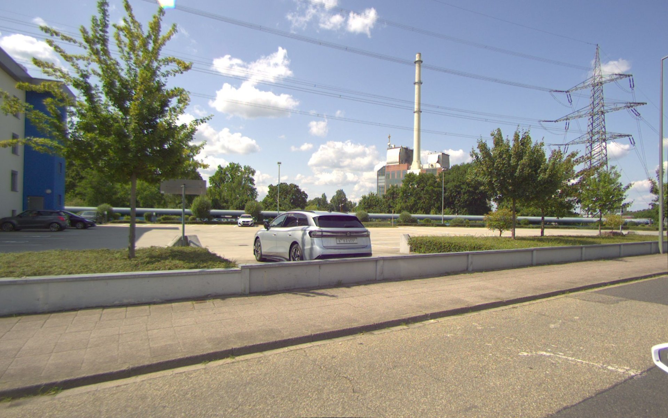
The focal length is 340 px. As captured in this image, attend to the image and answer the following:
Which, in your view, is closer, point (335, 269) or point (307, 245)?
point (335, 269)

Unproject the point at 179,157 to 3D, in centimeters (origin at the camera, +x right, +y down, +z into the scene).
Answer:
(-336, -110, 734)

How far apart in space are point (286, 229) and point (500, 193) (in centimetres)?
873

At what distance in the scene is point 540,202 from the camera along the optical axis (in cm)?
1675

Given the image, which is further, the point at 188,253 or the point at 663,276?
the point at 663,276

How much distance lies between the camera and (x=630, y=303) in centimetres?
618

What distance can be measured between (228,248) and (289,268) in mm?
8347

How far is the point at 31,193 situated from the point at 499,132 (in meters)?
41.5

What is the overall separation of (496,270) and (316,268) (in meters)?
5.10

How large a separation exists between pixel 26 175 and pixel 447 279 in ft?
127

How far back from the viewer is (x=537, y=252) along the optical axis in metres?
10.9

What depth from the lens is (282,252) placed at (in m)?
8.77

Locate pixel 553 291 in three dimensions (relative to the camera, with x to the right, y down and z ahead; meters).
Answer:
(4.62, 1.63, 7.29)

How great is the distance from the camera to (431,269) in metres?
8.55

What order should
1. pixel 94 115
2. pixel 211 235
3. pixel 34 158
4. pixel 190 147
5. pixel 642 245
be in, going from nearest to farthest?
1. pixel 94 115
2. pixel 190 147
3. pixel 642 245
4. pixel 211 235
5. pixel 34 158

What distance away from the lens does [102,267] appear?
5325mm

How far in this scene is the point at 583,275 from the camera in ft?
28.9

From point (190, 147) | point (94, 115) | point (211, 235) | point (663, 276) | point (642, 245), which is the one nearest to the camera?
point (94, 115)

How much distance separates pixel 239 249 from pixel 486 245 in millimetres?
9123

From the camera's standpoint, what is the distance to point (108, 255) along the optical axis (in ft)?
21.2

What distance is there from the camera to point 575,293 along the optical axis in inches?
279

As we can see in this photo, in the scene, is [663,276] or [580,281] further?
[663,276]

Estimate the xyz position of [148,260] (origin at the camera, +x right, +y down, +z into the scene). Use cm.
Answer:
(-339, 84, 618)
